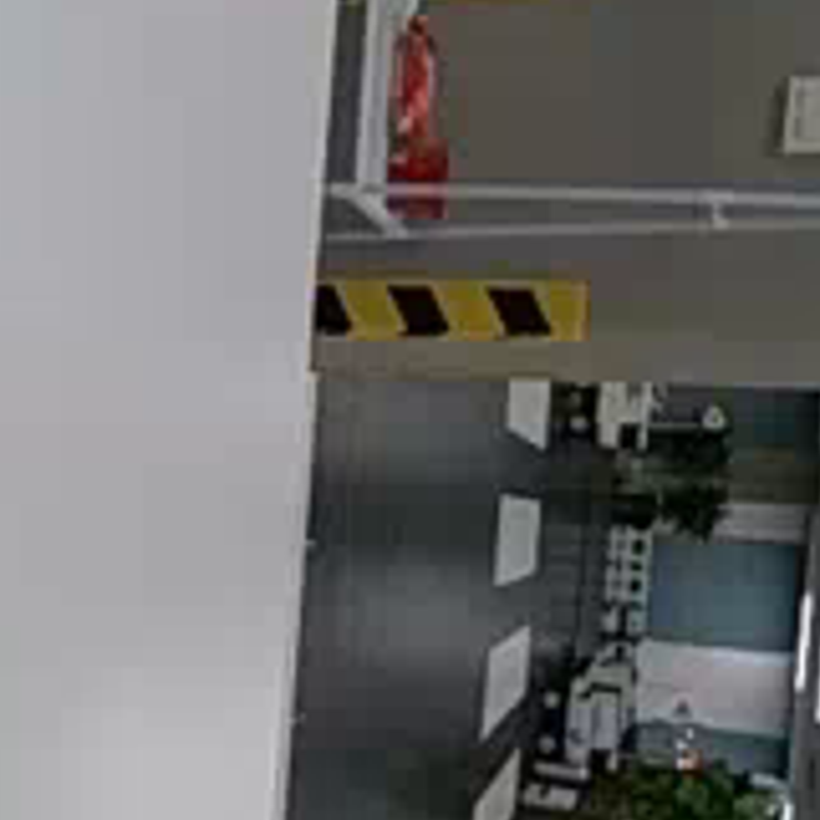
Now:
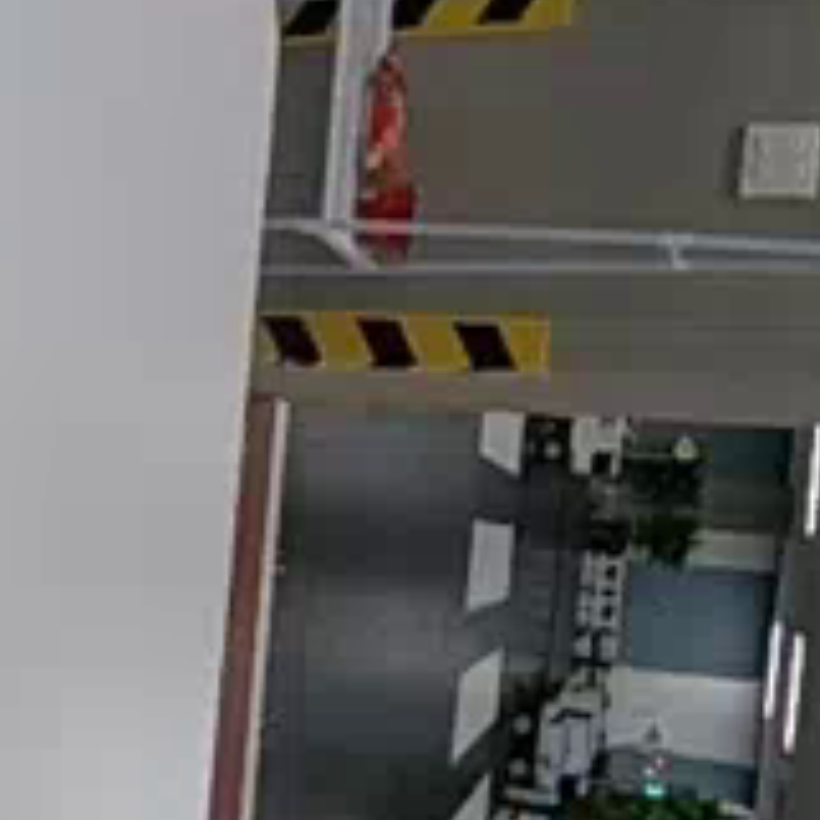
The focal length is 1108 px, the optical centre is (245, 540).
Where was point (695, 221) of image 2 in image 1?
[737, 178]
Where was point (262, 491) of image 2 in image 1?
hidden
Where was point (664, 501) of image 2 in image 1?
[691, 472]
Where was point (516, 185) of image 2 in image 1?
[551, 147]
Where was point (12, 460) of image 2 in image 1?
[88, 406]
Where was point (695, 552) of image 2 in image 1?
[722, 523]
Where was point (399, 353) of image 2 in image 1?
[432, 321]
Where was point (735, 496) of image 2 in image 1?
[764, 465]
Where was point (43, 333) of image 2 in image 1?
[116, 272]
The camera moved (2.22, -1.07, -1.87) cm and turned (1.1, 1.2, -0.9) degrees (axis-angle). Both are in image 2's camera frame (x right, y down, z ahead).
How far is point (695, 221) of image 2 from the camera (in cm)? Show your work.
In image 1: (737, 178)
Lens distortion: small
Corrected for the turn = (737, 178) rotated by (-1.1, -1.2, 0.9) degrees = (712, 212)
Shift in x = 712 − 695 = 17 px
Pixels from centre = 712 − 245 = 467 px
Depth = (focal length × move right − pixels from centre × move ahead) / shift = (1108 × 2.22 − 467 × (-1.87)) / 17 = (2459.76 − (-873.29)) / 17 = 3333.05 / 17 = 196.1 cm
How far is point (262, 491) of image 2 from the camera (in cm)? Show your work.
In image 1: hidden, so can't triangulate
Depth ≈ 301.4 cm
